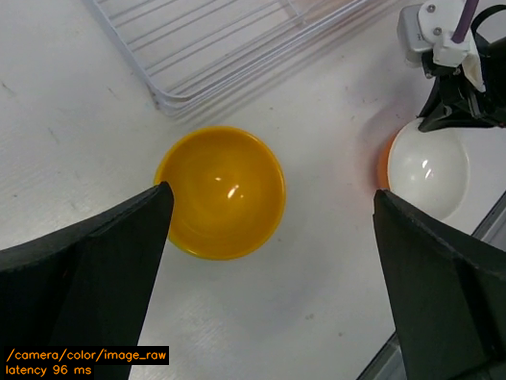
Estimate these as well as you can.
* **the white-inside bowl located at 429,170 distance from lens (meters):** 0.447
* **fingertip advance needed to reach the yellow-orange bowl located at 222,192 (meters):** 0.111
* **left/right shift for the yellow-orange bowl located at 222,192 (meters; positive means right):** -0.056
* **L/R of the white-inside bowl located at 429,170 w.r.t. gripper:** right
